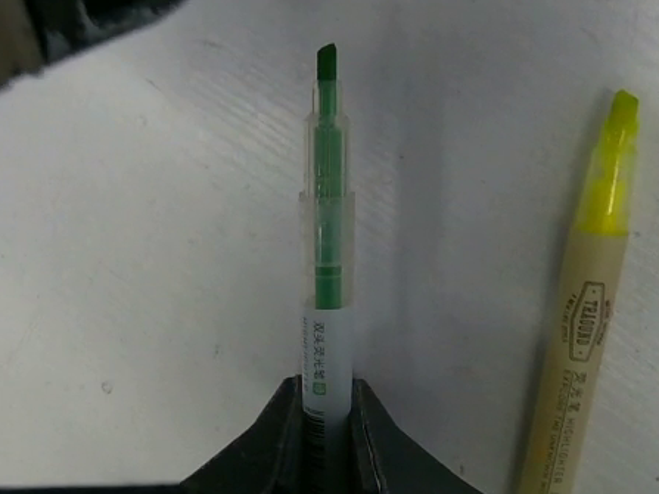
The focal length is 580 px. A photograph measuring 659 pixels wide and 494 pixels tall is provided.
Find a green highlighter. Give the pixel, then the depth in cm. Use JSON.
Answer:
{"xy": [325, 227], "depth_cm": 11.2}

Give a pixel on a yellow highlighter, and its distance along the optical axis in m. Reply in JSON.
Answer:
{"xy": [578, 316], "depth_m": 0.118}

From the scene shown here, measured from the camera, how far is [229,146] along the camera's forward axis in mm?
143

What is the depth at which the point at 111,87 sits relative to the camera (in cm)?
15.1

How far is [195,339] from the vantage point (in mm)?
162

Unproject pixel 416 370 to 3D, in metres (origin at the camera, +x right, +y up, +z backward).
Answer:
(0.021, -0.030, -0.140)

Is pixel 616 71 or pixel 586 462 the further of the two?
pixel 586 462

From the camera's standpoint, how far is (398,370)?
5.58 inches

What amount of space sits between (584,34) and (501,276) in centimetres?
5.0

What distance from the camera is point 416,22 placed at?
120 millimetres

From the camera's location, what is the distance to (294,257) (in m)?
0.14

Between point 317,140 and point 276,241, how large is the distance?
0.123 ft

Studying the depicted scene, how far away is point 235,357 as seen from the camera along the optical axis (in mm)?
159

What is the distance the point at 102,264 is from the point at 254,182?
0.188 ft

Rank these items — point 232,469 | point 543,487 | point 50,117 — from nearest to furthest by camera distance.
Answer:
point 232,469
point 543,487
point 50,117

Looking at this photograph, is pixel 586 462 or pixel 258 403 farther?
pixel 258 403

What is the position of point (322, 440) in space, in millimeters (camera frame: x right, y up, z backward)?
(-2, -39, -115)

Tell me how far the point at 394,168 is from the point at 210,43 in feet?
0.17

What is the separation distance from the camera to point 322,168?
0.11 meters
